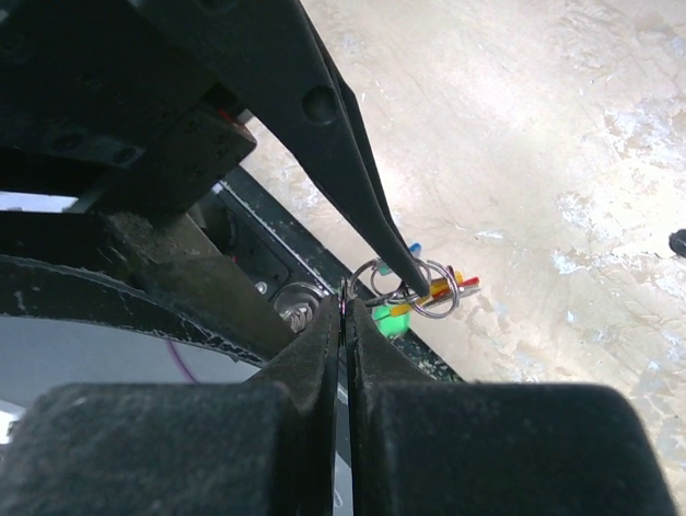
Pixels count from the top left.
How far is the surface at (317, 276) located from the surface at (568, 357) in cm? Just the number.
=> 25.0
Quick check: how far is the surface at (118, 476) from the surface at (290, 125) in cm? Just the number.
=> 7.8
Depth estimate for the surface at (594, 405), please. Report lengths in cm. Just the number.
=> 3.3
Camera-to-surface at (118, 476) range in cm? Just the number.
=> 3.0
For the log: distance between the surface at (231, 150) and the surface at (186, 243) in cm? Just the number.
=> 3.5
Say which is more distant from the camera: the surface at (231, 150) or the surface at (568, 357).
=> surface at (568, 357)
